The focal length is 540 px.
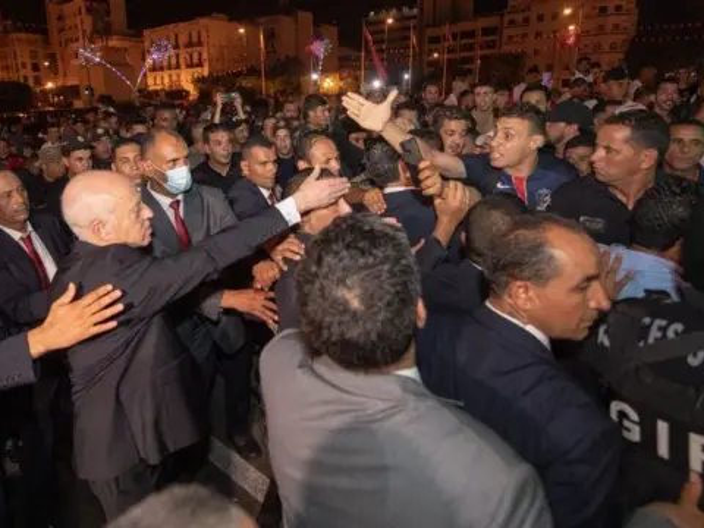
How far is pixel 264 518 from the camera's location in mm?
3008

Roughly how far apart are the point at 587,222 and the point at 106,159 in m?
7.31

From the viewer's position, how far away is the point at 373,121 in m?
3.66

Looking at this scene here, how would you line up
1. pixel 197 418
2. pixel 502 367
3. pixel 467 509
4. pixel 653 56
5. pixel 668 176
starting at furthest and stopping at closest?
pixel 653 56 → pixel 668 176 → pixel 197 418 → pixel 502 367 → pixel 467 509

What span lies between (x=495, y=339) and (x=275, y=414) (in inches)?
32.5

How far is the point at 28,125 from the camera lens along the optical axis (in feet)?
77.1

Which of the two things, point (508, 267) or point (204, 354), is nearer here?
point (508, 267)

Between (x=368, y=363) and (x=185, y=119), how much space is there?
16.9 metres

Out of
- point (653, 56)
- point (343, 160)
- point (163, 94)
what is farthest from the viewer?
point (163, 94)

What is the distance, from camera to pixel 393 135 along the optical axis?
364 cm

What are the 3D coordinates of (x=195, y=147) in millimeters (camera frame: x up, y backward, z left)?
(1800, -8391, 2410)

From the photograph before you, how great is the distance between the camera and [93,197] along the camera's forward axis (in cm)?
277

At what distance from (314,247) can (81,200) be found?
1.74 metres

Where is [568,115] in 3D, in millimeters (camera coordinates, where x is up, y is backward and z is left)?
(1827, -6667, -2656)

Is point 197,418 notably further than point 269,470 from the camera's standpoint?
No

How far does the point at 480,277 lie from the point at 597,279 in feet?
2.94

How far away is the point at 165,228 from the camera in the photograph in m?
4.36

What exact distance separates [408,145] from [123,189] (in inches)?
67.2

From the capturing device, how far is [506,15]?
73.6 metres

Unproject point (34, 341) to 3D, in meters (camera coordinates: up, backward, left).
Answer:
(-0.33, -2.33, 1.36)

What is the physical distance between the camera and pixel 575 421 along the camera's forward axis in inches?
68.7

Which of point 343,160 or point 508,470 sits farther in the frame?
point 343,160

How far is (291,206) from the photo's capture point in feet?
9.80
